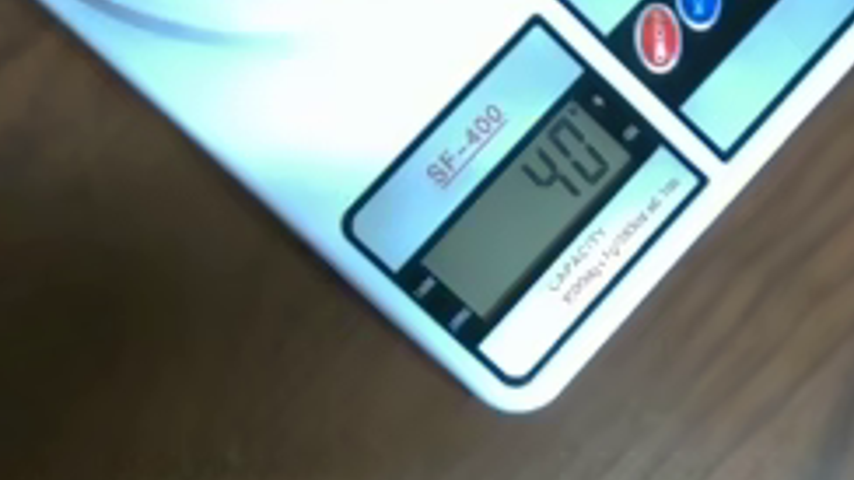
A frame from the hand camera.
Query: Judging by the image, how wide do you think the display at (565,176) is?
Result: 2.0 cm.
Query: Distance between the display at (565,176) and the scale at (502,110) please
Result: 2.1 cm.
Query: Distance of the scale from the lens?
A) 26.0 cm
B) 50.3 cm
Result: A)
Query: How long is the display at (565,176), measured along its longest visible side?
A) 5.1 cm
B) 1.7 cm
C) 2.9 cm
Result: A)
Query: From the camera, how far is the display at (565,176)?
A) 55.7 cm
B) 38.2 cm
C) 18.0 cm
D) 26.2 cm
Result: D)
